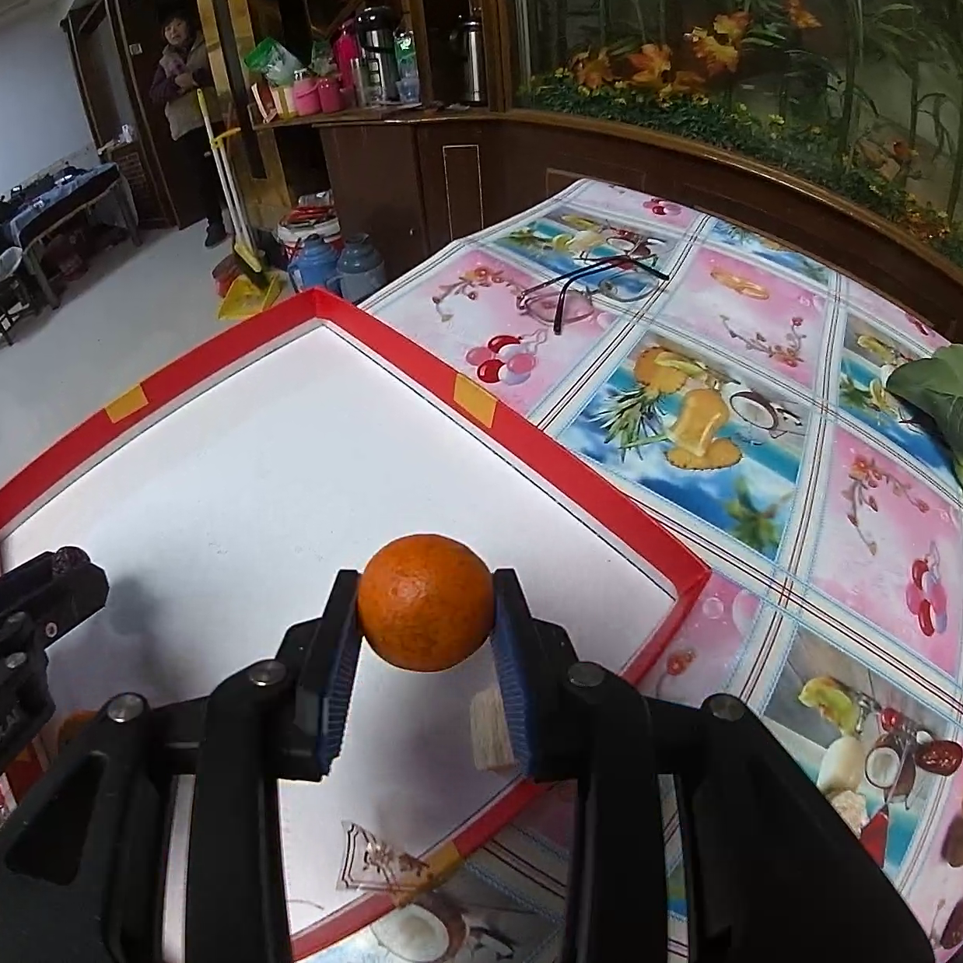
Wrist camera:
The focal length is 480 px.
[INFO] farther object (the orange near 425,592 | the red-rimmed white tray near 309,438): red-rimmed white tray
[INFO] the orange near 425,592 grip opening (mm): 30
